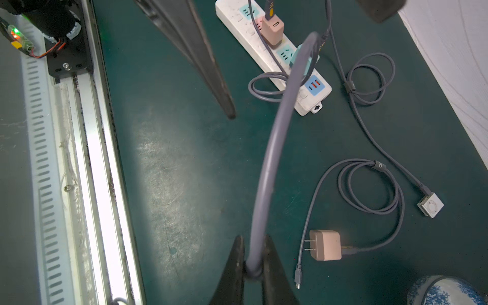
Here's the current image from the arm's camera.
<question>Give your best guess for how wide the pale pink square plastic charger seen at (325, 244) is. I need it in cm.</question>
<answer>4.9 cm, roughly.</answer>
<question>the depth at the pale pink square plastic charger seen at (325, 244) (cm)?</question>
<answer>Maybe 28.5 cm.</answer>
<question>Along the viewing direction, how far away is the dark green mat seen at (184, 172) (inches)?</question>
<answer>Depth: 12.6 in.</answer>
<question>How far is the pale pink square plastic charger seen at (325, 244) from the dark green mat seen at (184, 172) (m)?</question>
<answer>Roughly 0.272 m in a straight line.</answer>
